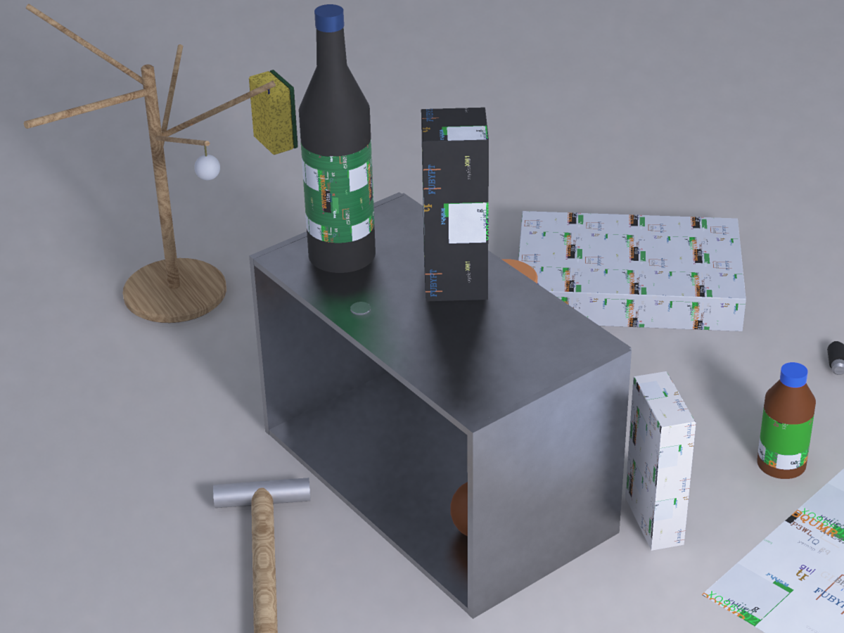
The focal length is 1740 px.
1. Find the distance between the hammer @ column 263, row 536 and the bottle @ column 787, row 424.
0.61 m
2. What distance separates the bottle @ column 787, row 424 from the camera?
1.98 m
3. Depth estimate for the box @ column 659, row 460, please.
1.86 m
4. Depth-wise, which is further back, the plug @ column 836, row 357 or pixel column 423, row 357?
the plug @ column 836, row 357
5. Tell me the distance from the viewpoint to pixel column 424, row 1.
3.06 m
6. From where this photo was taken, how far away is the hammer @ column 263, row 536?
1.93 m
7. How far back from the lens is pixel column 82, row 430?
2.12 m
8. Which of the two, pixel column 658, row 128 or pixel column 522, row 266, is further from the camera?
pixel column 658, row 128
